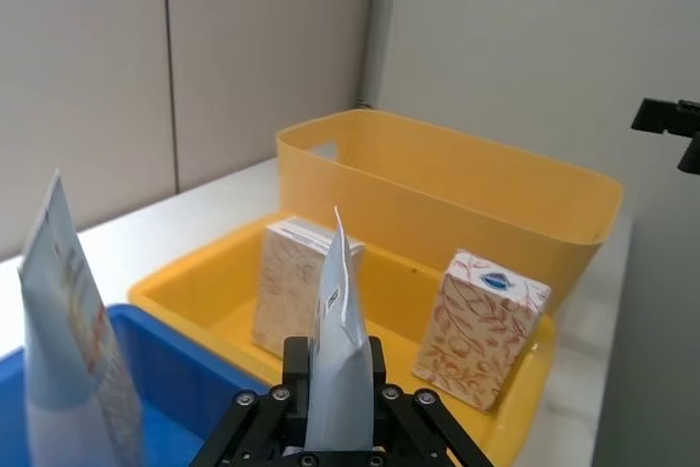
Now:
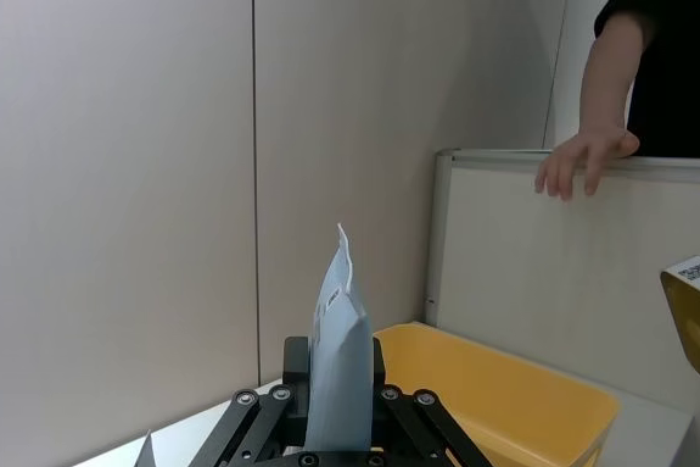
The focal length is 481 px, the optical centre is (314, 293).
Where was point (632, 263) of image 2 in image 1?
[608, 49]
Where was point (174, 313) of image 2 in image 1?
[55, 70]
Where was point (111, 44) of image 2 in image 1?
out of view
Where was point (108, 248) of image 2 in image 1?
out of view
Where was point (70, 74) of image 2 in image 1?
out of view
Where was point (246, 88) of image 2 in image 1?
out of view
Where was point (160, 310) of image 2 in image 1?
[30, 59]
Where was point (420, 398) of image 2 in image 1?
on the gripper
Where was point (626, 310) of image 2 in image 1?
[590, 107]
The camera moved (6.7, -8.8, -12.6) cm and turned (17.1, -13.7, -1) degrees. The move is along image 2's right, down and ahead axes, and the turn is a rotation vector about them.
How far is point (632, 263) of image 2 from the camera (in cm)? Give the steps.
Match in image 1: (608, 49)
Lens distortion: small
Without the rotation = (608, 49) rotated by (-17.1, 13.7, 1) degrees = (754, 188)
Disparity in x = 754 - 632 = 122 px
Pixels from centre = 754 - 314 = 440 px
Depth = (focal length × move right - pixels from centre × move ahead) / disparity = (481 × 6.7 - 440 × (-12.6)) / 122 = (3222.7 - (-5544)) / 122 = 8766.7 / 122 = 71.9 cm
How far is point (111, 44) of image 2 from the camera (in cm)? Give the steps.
Match in image 1: out of view, so can't triangulate
Estimated depth ≈ 47.1 cm
